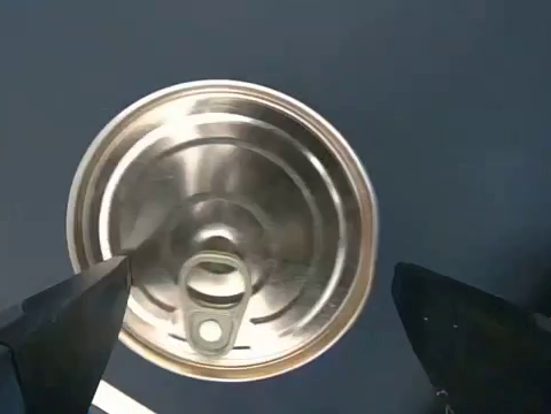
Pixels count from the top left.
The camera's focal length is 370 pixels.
To grasp the silvery pull-tab tin, the gripper must open about 86 millimetres.
